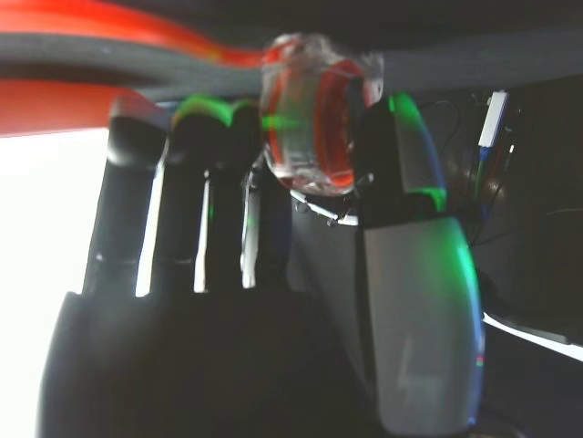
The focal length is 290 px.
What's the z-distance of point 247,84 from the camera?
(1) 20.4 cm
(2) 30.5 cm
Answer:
(1)
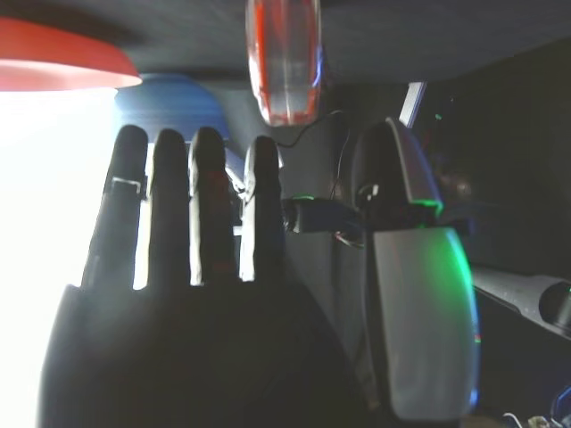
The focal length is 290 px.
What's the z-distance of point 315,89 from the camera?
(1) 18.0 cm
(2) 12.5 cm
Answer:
(2)
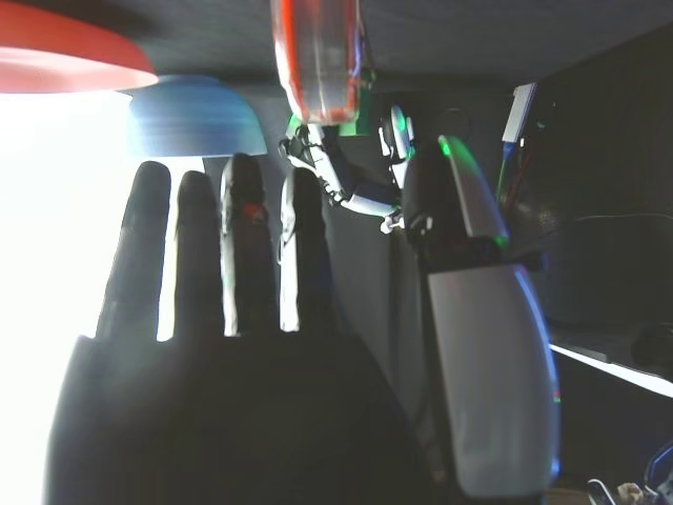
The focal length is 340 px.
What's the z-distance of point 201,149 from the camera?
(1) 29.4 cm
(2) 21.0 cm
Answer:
(1)
